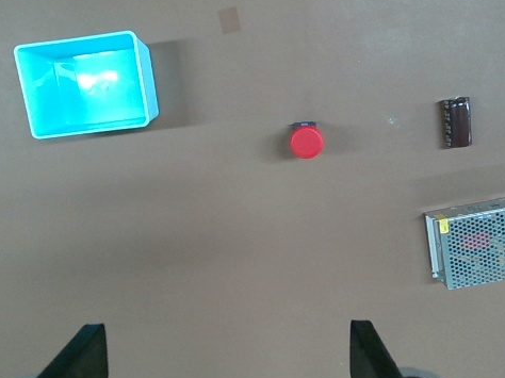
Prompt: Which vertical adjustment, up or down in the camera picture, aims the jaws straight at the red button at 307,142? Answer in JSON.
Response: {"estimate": "up"}

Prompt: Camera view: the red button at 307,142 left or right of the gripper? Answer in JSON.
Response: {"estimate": "right"}

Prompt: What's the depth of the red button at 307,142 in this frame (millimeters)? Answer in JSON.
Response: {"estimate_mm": 483}

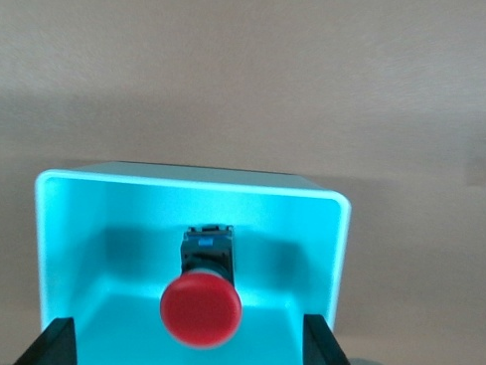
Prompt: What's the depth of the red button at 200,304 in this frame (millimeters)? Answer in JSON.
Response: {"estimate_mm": 178}

